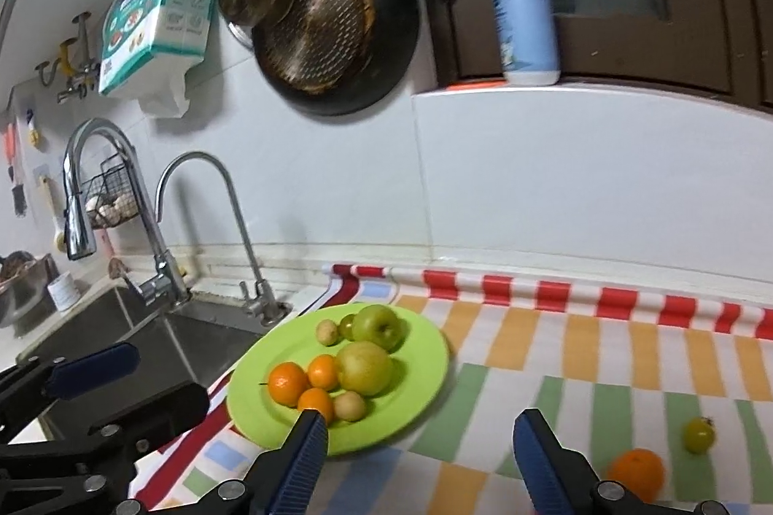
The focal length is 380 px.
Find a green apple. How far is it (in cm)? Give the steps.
Position in the image: (379, 325)
Edges: (354, 317), (404, 334)
Size in the image = √((404 - 354)² + (334 - 317)²) = 53 px
Actual size ≈ 5.2 cm
Depth = focal length × actual size / size in the image = 380 × 5.2 / 53 = 37.3 cm
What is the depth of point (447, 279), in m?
0.45
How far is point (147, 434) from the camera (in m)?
0.10
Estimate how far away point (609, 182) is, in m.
0.34
